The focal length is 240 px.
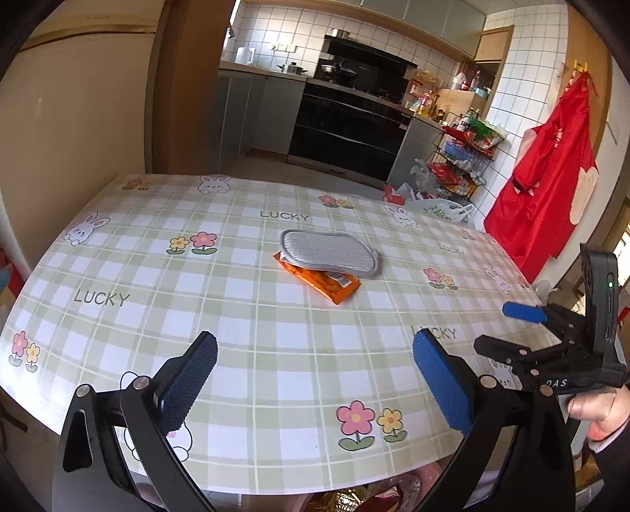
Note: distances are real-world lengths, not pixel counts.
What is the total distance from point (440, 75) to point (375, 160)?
1.303m

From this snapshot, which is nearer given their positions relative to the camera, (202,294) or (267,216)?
(202,294)

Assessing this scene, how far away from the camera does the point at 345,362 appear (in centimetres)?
25.4

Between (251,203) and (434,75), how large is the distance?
2.548 m

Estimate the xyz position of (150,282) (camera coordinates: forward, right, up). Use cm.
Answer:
(26.0, -21.0, -2.7)

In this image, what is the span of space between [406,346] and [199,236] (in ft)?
1.115

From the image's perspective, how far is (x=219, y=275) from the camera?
302 mm

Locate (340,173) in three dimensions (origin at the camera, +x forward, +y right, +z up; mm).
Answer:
(2034, 241, 778)

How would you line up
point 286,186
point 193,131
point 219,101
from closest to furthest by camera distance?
1. point 286,186
2. point 193,131
3. point 219,101

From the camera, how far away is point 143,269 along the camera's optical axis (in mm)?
271

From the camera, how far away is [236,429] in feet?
0.562

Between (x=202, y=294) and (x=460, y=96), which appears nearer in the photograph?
(x=202, y=294)

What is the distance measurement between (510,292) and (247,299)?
0.621m

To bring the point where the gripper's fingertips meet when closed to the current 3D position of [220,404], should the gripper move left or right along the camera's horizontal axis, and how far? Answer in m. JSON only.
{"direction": "left", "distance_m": 0.086}

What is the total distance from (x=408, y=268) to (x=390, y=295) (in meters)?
0.098

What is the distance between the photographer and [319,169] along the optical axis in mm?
2017

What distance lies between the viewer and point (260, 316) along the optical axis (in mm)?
272

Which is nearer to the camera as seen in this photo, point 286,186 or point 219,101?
point 286,186

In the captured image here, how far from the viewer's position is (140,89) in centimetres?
38.7

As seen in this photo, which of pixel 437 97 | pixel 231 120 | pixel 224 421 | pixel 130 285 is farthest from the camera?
pixel 437 97

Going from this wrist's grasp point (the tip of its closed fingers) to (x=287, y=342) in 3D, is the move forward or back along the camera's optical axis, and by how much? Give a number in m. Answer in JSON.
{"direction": "forward", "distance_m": 0.126}

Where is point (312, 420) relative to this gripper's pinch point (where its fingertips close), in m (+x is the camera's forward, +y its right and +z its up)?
(0.066, 0.000, -0.117)

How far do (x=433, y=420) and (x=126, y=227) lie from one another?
526mm

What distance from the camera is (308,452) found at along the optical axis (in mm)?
170

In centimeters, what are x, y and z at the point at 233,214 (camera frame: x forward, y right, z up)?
(41.3, -14.3, 8.5)

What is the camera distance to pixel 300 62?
1779mm

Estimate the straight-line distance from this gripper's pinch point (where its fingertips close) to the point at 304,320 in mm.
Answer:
159
